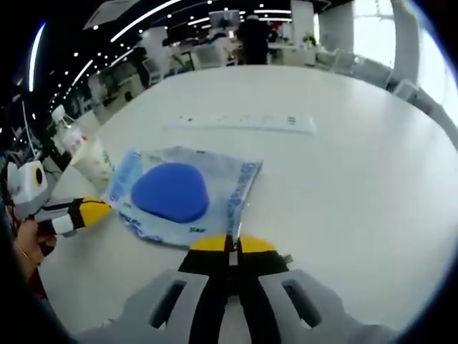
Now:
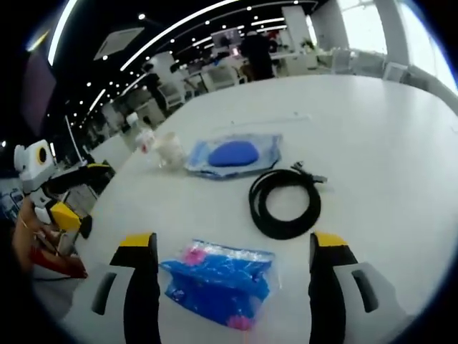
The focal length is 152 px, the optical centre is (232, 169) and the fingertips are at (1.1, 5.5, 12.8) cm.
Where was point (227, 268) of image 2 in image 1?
out of view
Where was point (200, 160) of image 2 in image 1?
[125, 190]
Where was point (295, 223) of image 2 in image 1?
out of view
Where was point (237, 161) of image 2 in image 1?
[171, 211]
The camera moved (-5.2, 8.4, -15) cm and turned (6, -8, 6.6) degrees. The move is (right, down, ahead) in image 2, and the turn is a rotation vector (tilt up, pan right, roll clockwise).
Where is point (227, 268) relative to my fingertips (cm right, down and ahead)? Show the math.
Match in image 1: out of view, so can't triangulate
Depth ≈ 15.5 cm
Right of the camera ≈ -0.6 cm
Down from the camera ≈ 12.0 cm
Offset = (right, down, depth) − fingertips = (-0.6, 12.0, 15.5) − (1.1, 5.5, 12.8) = (-1.7, 6.5, 2.7) cm
Would the fingertips close on that exact spot? no
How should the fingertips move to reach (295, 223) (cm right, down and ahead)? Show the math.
Match in image 1: out of view, so can't triangulate
Depth ≈ 17.3 cm
Right of the camera ≈ 8.1 cm
Down from the camera ≈ 7.0 cm
Offset = (right, down, depth) − fingertips = (8.1, 7.0, 17.3) − (1.1, 5.5, 12.8) = (7.0, 1.5, 4.5) cm
Would the fingertips close on that exact spot? no
